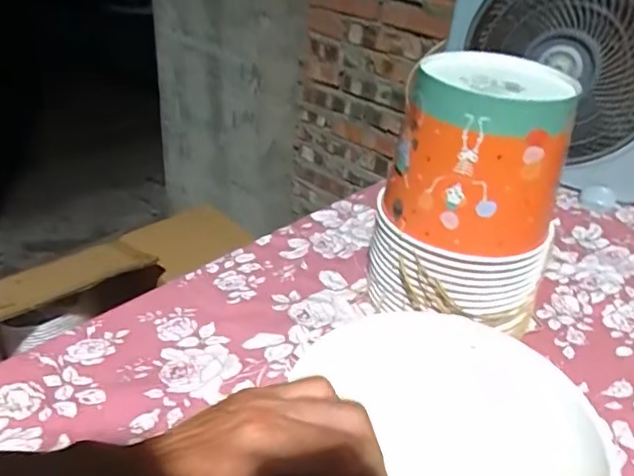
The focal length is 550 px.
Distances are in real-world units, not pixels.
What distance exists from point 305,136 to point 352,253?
91.8 cm

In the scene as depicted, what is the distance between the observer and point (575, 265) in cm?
63.4

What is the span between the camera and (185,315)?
524 mm

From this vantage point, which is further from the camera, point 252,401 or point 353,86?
point 353,86

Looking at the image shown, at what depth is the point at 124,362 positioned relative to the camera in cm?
47.6

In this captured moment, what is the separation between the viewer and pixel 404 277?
49.4 cm

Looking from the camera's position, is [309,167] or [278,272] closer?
[278,272]

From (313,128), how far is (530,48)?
0.806 meters

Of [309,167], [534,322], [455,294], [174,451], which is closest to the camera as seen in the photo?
[174,451]

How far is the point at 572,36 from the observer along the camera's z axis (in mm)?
682

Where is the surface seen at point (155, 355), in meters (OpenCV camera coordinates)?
(-0.141, 0.103, 0.481)

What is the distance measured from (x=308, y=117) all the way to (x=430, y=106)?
1.029 metres

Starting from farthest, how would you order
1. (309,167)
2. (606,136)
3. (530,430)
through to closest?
1. (309,167)
2. (606,136)
3. (530,430)

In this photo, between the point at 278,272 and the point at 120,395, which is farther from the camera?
the point at 278,272

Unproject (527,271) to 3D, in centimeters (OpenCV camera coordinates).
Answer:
(19.0, 3.0, 49.6)

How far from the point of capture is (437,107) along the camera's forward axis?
0.426 m

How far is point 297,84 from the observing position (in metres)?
1.381

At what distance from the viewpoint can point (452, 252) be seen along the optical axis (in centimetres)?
46.5

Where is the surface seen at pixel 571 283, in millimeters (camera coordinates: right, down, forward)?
(273, 49, 591)

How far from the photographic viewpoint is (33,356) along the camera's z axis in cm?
47.1

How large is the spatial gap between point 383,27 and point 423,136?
2.863 ft

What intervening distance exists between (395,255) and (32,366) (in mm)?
324

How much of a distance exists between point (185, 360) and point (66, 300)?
0.582 metres
